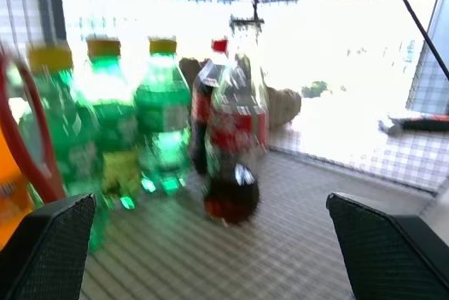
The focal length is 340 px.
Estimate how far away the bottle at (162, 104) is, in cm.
34.5
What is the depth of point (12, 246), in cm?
6.7
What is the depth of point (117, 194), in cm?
32.8
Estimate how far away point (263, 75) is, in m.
0.295
